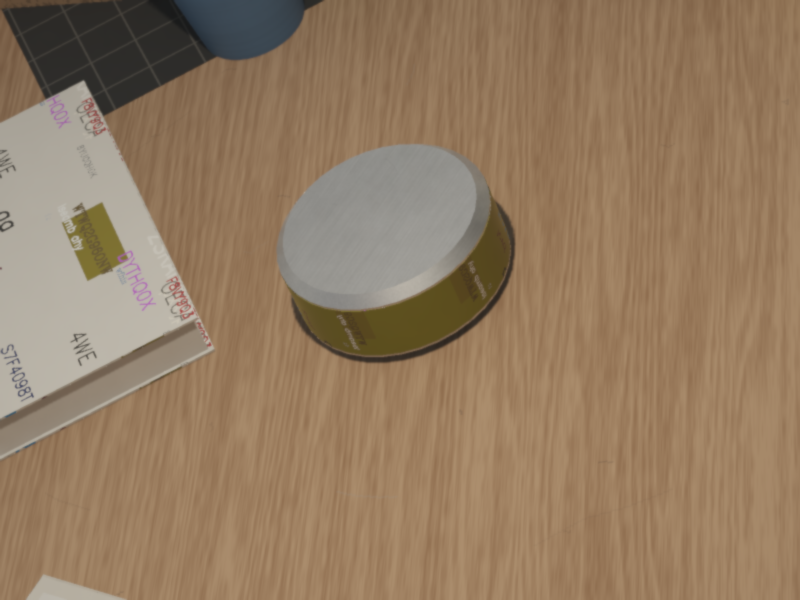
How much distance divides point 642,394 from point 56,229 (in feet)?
0.884

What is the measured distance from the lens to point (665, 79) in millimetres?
1205

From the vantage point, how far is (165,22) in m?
1.332

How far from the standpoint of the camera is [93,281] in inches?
47.31

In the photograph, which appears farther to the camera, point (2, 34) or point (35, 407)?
point (2, 34)

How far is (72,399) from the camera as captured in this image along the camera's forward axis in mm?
1174

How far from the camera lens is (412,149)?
117.1 cm

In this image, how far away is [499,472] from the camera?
43.01 inches

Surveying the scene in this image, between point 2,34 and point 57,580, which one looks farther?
point 2,34

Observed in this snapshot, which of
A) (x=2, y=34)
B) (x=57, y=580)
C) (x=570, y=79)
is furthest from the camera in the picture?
(x=2, y=34)

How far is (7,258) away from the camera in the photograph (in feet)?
4.028

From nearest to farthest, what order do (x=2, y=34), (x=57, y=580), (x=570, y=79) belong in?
1. (x=57, y=580)
2. (x=570, y=79)
3. (x=2, y=34)

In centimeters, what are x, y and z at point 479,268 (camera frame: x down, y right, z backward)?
(-1.2, 3.0, -113.6)

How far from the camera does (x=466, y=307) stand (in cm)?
113.8

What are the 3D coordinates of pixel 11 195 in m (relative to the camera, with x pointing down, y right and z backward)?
(-0.043, -0.159, -1.254)

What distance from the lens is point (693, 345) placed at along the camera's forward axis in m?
1.104

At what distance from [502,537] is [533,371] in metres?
0.076

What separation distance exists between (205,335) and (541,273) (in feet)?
0.445

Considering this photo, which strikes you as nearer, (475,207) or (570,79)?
(475,207)

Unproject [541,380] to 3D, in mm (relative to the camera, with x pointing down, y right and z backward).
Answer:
(29, 52, -1116)

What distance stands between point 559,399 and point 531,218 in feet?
0.316

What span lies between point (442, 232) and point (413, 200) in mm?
24

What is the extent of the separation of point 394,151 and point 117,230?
12.3 cm
